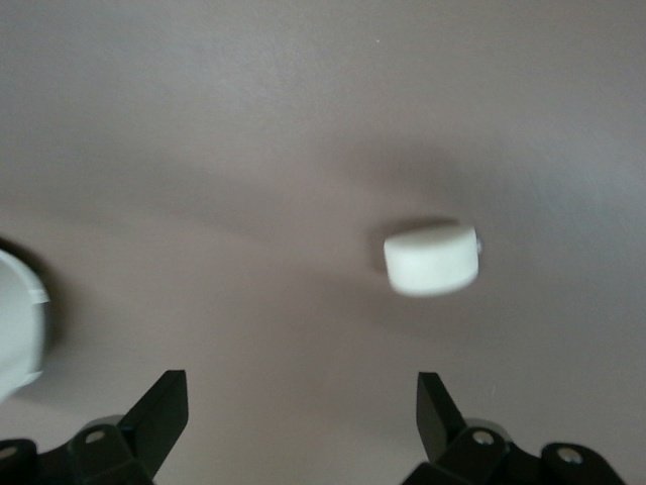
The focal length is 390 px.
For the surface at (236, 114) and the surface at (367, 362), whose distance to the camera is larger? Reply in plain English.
It would be the surface at (367, 362).
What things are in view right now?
A small white object, part of a round white object, a greyish surface and my black gripper fingers.
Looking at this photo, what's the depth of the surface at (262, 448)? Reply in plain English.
It's roughly 358 mm from the lens.
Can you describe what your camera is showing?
I see a plain greyish surface with a small white rounded object on it, part of another white round object at the left edge, and my two black gripper fingers at the bottom.
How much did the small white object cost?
I can't tell its price from the photo.
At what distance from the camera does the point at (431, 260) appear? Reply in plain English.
Looks like 255 mm.
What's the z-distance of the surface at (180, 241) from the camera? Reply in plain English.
Somewhere near 300 mm.
